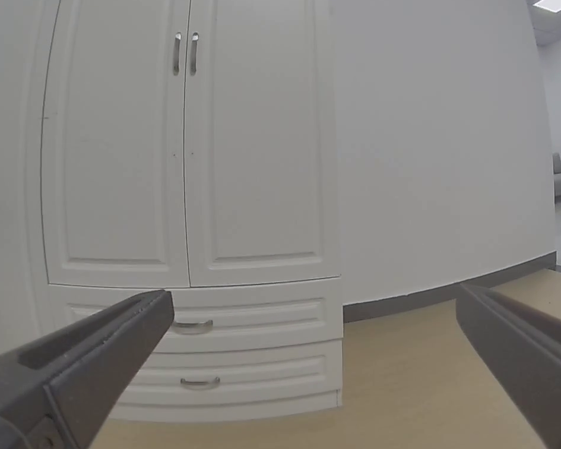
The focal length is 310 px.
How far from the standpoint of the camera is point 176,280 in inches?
31.31

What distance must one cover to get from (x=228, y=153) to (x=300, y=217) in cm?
24.7

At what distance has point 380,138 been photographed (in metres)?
1.381

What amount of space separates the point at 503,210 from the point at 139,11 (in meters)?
1.990

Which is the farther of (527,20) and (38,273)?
(527,20)

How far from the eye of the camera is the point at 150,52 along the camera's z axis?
2.254 feet

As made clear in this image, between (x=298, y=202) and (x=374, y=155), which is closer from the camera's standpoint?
(x=298, y=202)

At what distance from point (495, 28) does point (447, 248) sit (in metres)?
1.398

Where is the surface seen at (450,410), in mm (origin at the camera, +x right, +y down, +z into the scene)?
(486, 591, 818)

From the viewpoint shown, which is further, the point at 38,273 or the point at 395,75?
the point at 395,75

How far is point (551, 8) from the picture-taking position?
275.9 centimetres

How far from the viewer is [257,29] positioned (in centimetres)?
70.9

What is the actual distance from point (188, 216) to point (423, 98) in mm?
1289

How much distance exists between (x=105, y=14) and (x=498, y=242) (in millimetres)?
2112

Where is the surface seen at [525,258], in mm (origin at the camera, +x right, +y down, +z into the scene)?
(1523, 303, 1640)

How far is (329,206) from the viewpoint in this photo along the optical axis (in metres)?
0.813

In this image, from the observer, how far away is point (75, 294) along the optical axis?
766 millimetres

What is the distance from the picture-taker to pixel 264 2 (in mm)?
696

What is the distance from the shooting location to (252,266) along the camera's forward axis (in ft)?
2.665

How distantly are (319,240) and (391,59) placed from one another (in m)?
1.080

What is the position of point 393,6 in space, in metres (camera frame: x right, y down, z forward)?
(0.596, -1.117, 1.271)
